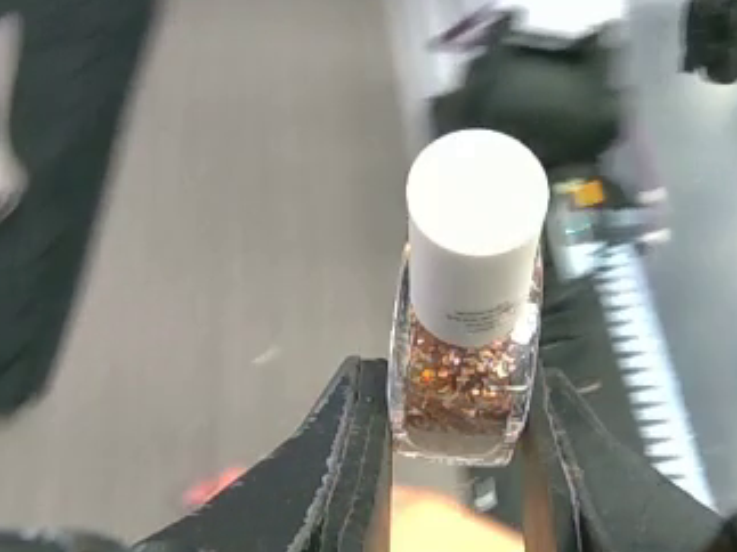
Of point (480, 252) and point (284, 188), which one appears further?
point (284, 188)

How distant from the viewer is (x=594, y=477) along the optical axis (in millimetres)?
91

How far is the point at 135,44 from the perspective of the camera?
0.620 meters

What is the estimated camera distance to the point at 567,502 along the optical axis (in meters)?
0.086

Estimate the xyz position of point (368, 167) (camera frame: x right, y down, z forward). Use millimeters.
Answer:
(1, -70, 581)

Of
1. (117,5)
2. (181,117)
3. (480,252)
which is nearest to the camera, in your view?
(480,252)

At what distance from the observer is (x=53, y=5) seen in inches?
24.81

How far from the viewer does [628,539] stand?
73 millimetres

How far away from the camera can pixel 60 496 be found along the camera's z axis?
1.430 feet

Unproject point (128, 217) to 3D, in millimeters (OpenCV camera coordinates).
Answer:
(-137, -34, 538)

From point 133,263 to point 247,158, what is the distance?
103 millimetres

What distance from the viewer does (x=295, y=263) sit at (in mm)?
530

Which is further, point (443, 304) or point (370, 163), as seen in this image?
point (370, 163)

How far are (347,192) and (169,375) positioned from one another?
0.532ft

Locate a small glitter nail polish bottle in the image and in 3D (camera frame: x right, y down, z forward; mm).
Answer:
(471, 322), at (13, 6, 108)

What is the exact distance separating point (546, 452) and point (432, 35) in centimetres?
60.4

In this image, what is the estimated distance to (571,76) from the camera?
0.435 meters

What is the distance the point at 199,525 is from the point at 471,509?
383mm
